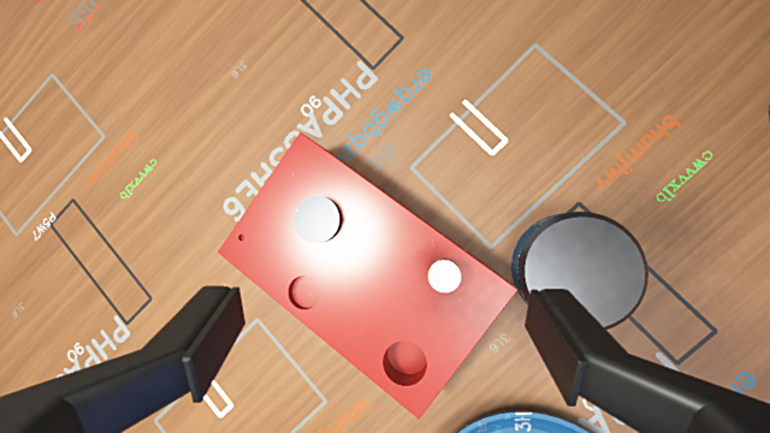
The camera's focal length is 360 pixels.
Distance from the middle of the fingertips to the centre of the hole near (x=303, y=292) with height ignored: 8.6 cm
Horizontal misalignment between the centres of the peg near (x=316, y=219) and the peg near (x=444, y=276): 9.4 cm
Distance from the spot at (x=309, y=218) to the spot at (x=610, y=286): 21.1 cm
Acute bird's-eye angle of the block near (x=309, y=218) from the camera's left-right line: 36°
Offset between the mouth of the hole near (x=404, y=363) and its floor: 2.1 cm
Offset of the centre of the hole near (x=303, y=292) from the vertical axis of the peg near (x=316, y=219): 5.3 cm
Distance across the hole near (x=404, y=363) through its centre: 3.0 cm
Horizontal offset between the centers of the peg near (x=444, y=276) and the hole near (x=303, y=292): 10.0 cm
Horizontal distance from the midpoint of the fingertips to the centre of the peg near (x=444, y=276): 1.7 cm
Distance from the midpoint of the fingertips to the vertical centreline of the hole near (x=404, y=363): 6.9 cm
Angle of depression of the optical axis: 80°
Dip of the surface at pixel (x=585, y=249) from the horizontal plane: 0°
